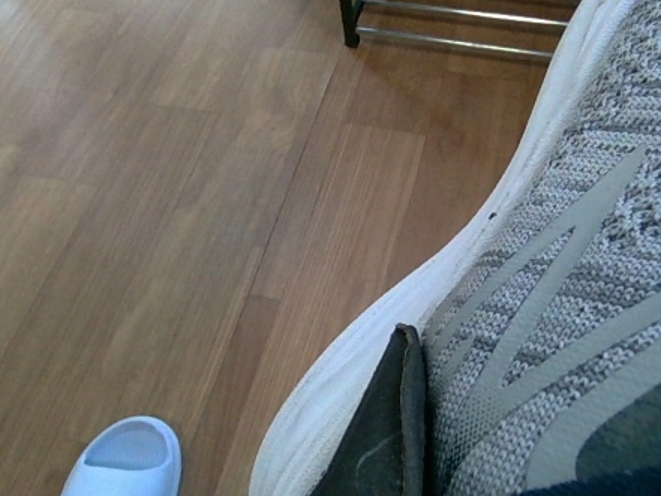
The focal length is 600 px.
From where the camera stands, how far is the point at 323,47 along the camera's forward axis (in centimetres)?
78.8

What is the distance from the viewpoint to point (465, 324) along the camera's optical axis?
8.7cm

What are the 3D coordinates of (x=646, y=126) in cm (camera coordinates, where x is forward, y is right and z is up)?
(9.0, 5.0, 1.9)

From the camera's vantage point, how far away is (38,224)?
2.297 ft

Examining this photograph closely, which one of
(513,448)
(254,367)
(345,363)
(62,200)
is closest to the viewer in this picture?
(513,448)

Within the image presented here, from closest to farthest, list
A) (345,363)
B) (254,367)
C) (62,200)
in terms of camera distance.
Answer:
(345,363)
(254,367)
(62,200)

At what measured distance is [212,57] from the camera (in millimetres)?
805

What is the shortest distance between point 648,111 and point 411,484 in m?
0.070

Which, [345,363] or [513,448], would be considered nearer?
[513,448]

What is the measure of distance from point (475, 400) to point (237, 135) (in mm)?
683

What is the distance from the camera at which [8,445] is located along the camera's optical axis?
57.0cm

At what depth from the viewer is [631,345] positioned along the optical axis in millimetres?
63

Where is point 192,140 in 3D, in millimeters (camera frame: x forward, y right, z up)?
(735, -167, 132)

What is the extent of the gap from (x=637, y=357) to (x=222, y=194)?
2.133 feet

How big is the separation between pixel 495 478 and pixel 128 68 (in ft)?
2.799

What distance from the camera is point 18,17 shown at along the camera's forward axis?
91.3cm

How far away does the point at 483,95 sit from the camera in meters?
0.716

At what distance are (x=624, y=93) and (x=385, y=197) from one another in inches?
22.07

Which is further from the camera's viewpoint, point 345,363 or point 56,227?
point 56,227

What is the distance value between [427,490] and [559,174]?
0.055m

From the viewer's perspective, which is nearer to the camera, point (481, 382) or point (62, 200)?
point (481, 382)

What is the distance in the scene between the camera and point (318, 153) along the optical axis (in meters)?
0.706

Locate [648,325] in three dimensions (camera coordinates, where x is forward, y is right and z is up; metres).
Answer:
(0.064, 0.035, -0.009)
